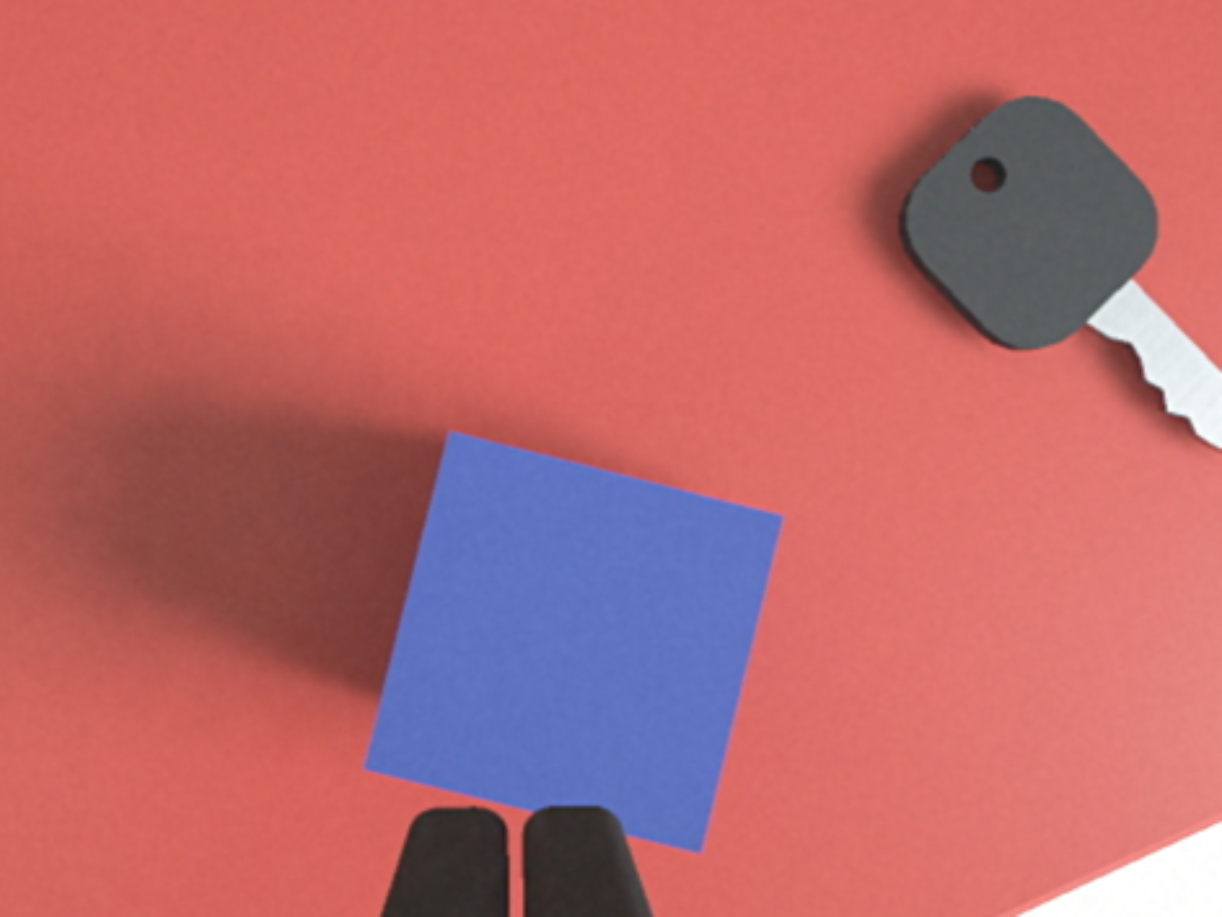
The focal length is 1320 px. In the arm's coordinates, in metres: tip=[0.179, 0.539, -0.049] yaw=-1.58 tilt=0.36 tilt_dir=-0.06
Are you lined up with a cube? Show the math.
Cube: at (573, 641)
Where the gripper would land: (510, 779)
Gap right in the image ≈ 0.006 m
Gap up in the image ≈ 0.012 m
Image right, in the arm's axes = (cos(yaw), sin(yaw)) = (cos(-1.58), sin(-1.58)) = (-0.009, -1.000)
Image up, in the arm's axes = (-sin(yaw), cos(yaw)) = (1.000, -0.009)
Move = gap right × image right + gap up × image up = 0.006 × (-0.009, -1.000) + 0.012 × (1.000, -0.009) = (0.012, -0.006) m
Target = tip + move = (0.179, 0.539) + (0.012, -0.006) = (0.191, 0.533) m
Distance to move = √(0.012² + (-0.006)²) = 0.013 m
Lined up (within 0.02 m)? 0.013 < 0.02, so yes
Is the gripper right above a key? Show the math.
Key: at (1060, 257)
Where the gripper would land: (510, 779)
Gap right in the image ≈ 0.061 m
Gap up in the image ≈ 0.050 m
Image right, in the arm's axes = (cos(yaw), sin(yaw)) = (cos(-1.58), sin(-1.58)) = (-0.009, -1.000)
Image up, in the arm's axes = (-sin(yaw), cos(yaw)) = (1.000, -0.009)
Move = gap right × image right + gap up × image up = 0.061 × (-0.009, -1.000) + 0.050 × (1.000, -0.009) = (0.049, -0.061) m
Target = tip + move = (0.179, 0.539) + (0.049, -0.061) = (0.228, 0.478) m
Distance to move = √(0.049² + (-0.061)²) = 0.078 m
Lined up (within 0.02 m)? 0.078 ≥ 0.02, so no
